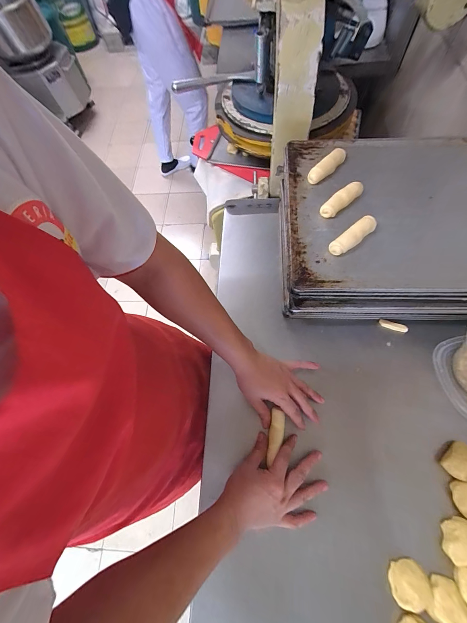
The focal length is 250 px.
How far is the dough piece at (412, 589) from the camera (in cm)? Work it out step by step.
Edges: (409, 558), (409, 612)
True size ≈ 7.7 cm
Apparent size = 612 − 558 = 54 px
Distance from the camera = focal length × true size ÷ apparent size = 250 × 7.7 ÷ 54 = 35.6 cm
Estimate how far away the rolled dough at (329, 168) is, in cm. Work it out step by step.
Edges: (308, 182), (345, 150)
True size ≈ 9.1 cm
Apparent size = √((345 − 308)² + (182 − 150)²) = 49 px
Distance from the camera = focal length × true size ÷ apparent size = 250 × 9.1 ÷ 49 = 46.4 cm
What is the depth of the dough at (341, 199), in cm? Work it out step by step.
Edges: (320, 216), (361, 183)
True size ≈ 9.3 cm
Apparent size = √((361 − 320)² + (216 − 183)²) = 53 px
Distance from the camera = focal length × true size ÷ apparent size = 250 × 9.3 ÷ 53 = 43.9 cm
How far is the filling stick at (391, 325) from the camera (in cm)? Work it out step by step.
Edges: (378, 322), (408, 330)
True size ≈ 6.4 cm
Apparent size = √((408 − 378)² + (330 − 322)²) = 31 px
Distance from the camera = focal length × true size ÷ apparent size = 250 × 6.4 ÷ 31 = 51.6 cm
